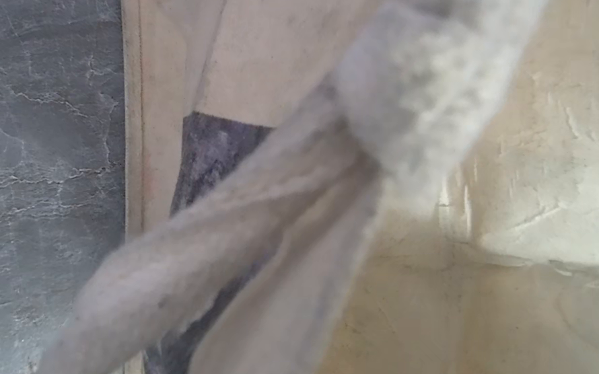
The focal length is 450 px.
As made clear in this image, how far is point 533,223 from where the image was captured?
29.1 centimetres

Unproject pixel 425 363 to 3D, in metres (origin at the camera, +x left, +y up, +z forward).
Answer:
(-0.073, -0.103, 0.321)

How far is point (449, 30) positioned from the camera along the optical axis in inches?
2.15

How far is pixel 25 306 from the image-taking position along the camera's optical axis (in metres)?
0.270

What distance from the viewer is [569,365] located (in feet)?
0.956

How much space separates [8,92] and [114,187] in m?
0.090

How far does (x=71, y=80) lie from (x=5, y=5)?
5.9 cm

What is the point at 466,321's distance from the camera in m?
0.319

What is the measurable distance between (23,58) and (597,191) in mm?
328

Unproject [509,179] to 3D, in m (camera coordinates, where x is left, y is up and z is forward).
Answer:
(-0.111, 0.005, 0.289)

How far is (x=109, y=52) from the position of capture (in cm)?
28.0

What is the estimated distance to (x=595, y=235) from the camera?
0.917 feet

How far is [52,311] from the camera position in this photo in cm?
27.9

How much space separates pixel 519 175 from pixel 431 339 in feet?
0.359

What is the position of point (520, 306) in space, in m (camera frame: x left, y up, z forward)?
(-0.121, -0.063, 0.305)

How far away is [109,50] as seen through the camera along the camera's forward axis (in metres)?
0.280
